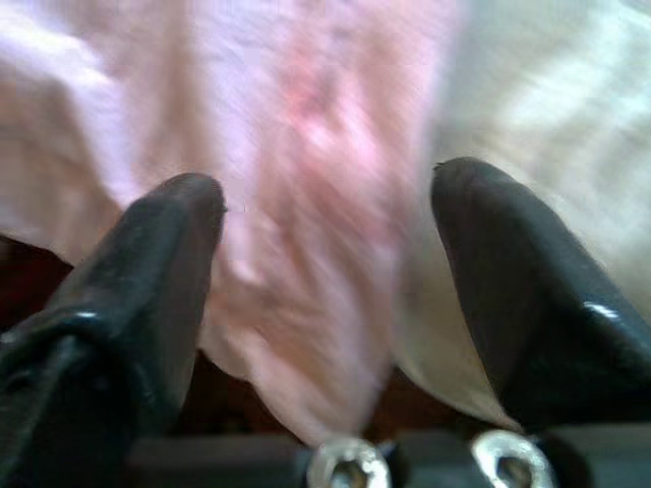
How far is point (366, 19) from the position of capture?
10.5cm

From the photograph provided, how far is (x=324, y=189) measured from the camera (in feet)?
0.37

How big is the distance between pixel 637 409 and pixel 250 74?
0.11 m

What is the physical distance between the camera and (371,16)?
0.343 feet

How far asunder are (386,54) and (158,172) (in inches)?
3.41

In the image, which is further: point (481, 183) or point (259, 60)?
point (259, 60)

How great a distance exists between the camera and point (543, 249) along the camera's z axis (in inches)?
2.40

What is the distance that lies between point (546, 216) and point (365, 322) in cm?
6.6

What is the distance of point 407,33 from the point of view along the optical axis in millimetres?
103

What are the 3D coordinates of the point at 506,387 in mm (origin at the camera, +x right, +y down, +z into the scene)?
(31, 25, 69)

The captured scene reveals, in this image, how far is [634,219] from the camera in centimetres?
9.6

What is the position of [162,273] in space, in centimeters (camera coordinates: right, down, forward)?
(-2.3, 0.5, 5.9)

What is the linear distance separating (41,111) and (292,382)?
132mm

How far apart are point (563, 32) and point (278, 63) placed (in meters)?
0.07

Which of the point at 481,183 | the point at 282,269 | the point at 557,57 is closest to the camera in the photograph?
the point at 481,183

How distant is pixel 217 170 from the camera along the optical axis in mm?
127

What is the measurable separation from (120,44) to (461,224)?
13.3cm

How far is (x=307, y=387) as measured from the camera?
13.9 cm

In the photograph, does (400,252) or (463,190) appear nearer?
(463,190)

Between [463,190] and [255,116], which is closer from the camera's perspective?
[463,190]

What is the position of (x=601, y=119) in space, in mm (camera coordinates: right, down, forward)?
(71, -31, 102)

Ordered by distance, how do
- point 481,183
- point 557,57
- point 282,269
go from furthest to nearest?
point 282,269
point 557,57
point 481,183

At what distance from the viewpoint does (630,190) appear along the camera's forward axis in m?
0.10
